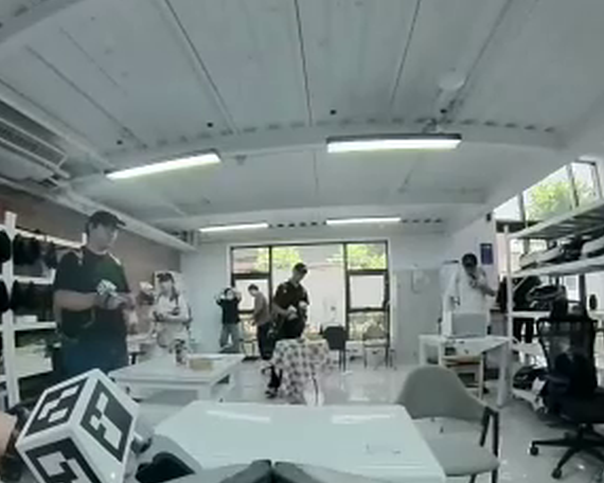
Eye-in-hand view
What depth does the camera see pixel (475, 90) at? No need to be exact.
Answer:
I'd say 99 in.
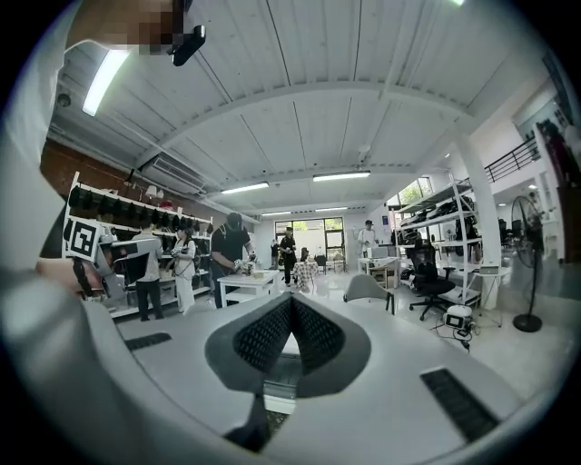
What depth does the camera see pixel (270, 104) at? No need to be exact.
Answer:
I'd say 47 in.
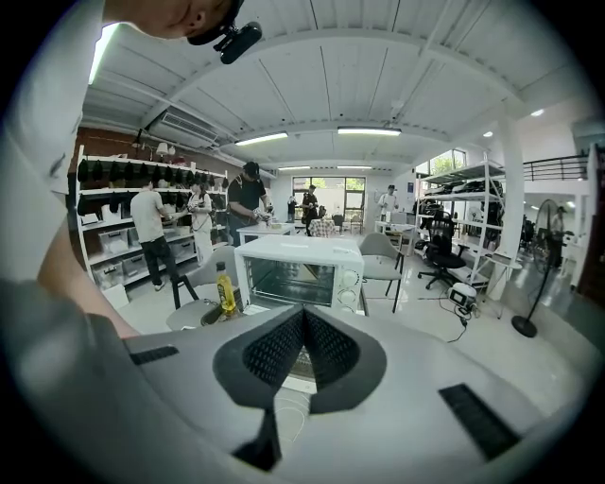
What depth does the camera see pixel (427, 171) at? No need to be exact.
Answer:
I'd say 198 in.
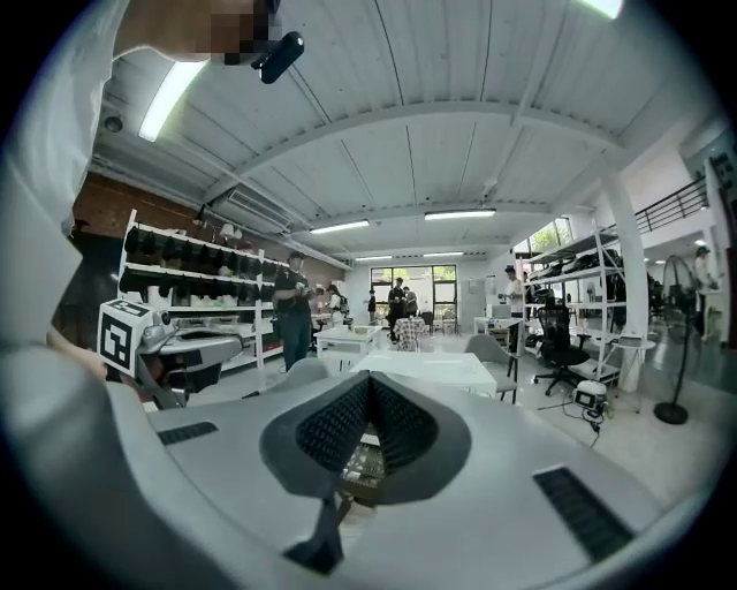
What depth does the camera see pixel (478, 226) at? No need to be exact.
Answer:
I'd say 138 in.
